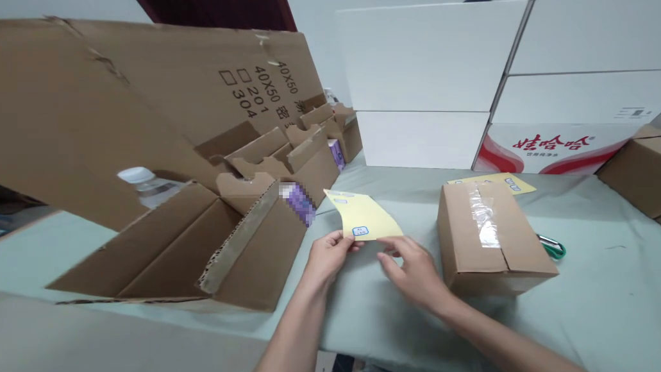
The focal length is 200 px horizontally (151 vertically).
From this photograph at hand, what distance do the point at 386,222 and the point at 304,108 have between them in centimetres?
54.9

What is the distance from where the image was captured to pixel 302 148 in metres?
0.47

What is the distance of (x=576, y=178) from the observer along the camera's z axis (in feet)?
1.35

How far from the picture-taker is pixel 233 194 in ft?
1.41

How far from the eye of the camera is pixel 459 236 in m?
0.23

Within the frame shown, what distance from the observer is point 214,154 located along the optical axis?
18.36 inches

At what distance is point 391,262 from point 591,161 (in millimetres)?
682

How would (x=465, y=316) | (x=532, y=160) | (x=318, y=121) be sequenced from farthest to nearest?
1. (x=318, y=121)
2. (x=532, y=160)
3. (x=465, y=316)

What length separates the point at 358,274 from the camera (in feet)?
1.12

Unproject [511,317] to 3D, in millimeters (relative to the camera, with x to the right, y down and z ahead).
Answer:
(258, 257, 216)

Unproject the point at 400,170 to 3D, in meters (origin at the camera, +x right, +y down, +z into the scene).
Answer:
(0.228, -0.070, 0.655)

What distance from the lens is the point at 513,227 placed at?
20.8 centimetres

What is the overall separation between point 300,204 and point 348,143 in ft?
1.17

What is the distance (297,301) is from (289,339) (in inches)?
1.93

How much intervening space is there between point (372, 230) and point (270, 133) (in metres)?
0.41

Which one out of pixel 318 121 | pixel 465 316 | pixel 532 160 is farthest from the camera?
pixel 318 121

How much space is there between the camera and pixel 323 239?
1.094 feet

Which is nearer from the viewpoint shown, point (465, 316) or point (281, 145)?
point (465, 316)

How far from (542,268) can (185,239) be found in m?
0.49

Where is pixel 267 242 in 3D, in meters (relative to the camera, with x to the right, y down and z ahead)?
(-0.095, 0.119, 0.355)

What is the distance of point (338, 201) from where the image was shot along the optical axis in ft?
1.46

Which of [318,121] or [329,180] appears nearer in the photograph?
[329,180]
